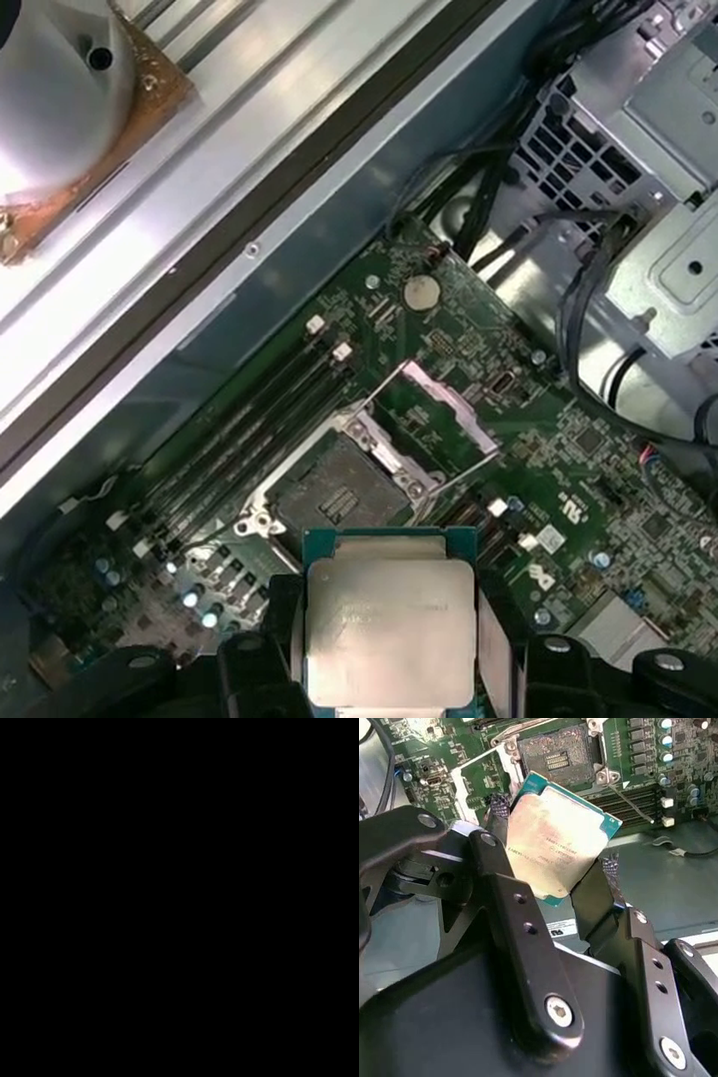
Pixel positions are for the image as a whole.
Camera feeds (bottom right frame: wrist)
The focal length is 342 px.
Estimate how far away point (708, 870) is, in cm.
27.0
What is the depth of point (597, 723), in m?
0.27
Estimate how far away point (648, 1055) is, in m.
0.06
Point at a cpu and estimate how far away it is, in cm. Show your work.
Pixel: (558, 837)
Edges: (508, 817), (591, 865)
Span in pixels = sqrt((591 - 508)**2 + (865 - 817)**2) = 96 px
Physical span ~ 4.0 cm
Distance = focal length * physical span / span in pixels = 342 * 4.0 / 96 = 14.2 cm
